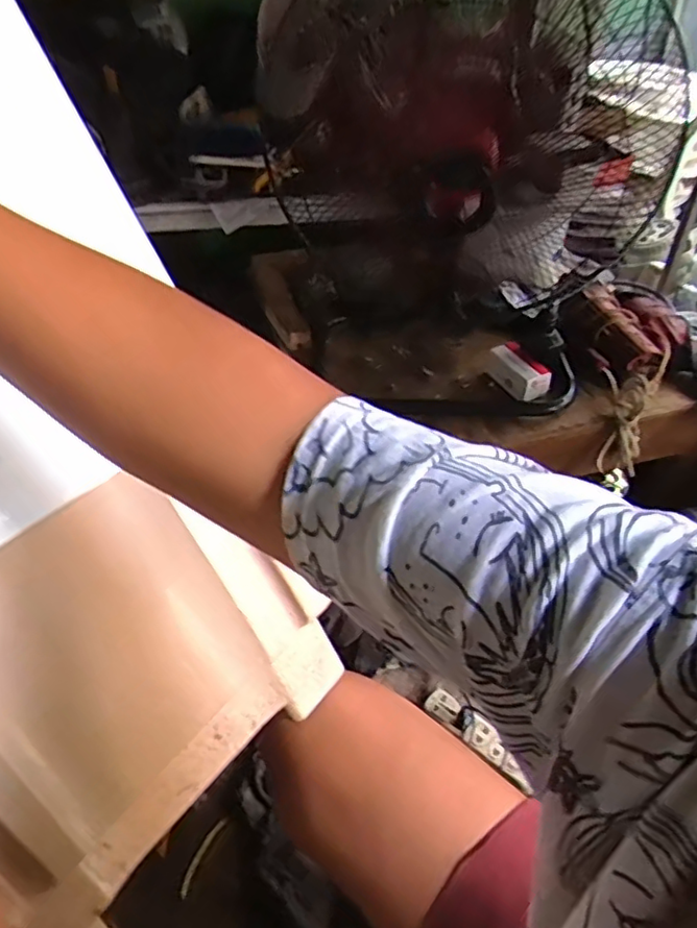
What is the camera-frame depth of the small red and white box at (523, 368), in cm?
95.1
